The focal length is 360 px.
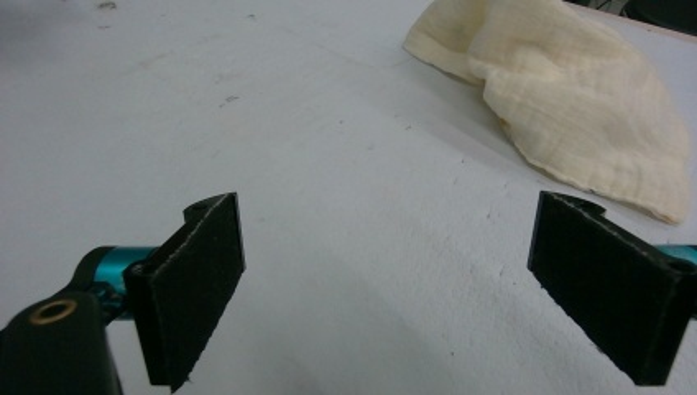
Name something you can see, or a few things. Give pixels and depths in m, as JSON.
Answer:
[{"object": "cloth", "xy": [566, 99], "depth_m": 0.199}]

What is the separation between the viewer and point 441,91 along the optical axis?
261 millimetres

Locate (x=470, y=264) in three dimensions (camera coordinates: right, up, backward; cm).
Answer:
(5.6, -3.1, -16.4)

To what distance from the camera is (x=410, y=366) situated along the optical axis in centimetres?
13.4

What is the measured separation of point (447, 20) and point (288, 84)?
5.14 inches

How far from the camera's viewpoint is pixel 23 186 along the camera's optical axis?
0.648ft

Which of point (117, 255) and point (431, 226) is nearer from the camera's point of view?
point (117, 255)

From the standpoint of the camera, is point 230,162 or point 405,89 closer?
point 230,162

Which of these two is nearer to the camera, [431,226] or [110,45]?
[431,226]

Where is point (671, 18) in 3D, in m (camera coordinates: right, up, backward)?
(0.739, 0.407, -0.815)

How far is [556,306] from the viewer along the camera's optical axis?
0.490 feet

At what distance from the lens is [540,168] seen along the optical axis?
207mm

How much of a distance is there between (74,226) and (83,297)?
5.89 inches

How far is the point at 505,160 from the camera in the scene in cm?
21.1

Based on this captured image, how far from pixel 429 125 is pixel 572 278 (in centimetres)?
16.3

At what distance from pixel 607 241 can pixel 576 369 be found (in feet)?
0.285

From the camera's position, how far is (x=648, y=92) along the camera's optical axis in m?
0.218

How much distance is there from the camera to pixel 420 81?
0.270 m
